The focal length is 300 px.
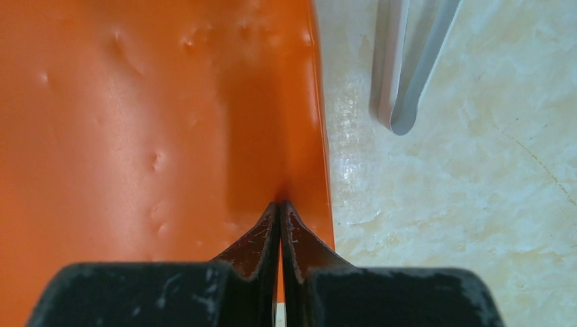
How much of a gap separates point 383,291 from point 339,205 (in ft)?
0.653

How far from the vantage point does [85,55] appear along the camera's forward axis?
14.3cm

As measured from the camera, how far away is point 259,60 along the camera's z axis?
0.498 ft

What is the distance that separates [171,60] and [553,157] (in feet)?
0.913

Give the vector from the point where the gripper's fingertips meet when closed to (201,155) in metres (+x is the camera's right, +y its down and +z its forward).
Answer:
(-0.045, -0.026, 0.015)

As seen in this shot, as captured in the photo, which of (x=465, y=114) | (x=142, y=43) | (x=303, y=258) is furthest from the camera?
(x=465, y=114)

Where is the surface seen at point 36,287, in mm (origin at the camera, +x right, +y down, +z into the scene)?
(-153, 74, 176)

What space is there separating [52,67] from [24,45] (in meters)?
0.015

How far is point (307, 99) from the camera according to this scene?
0.163 meters

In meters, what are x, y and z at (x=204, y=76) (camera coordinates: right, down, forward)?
(-0.044, -0.046, 0.152)

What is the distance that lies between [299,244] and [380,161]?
0.146 meters

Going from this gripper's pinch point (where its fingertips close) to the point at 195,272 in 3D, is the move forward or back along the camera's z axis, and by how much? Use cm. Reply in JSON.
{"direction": "back", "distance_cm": 11.6}

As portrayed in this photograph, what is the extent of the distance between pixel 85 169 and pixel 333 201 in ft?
0.531

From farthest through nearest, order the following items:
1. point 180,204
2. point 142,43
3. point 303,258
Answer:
point 180,204 → point 142,43 → point 303,258

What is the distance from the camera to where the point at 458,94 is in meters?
0.204

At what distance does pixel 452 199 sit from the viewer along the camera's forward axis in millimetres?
232

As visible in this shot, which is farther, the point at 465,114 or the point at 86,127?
the point at 465,114

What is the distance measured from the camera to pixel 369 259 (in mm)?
246

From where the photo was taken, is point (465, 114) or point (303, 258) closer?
point (303, 258)

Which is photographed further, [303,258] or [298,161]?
[298,161]

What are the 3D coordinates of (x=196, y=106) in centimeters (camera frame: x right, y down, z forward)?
(-4.9, -3.1, 15.6)

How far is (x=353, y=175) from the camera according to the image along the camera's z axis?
8.67 inches

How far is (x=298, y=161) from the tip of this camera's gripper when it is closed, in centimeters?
3.2

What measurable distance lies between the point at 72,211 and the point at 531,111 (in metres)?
0.308

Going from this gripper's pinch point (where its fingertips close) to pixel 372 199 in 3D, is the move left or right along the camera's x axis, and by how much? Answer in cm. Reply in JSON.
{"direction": "right", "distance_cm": 6.9}

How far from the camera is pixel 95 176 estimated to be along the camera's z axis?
0.524 feet

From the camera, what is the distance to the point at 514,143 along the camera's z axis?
21.8cm
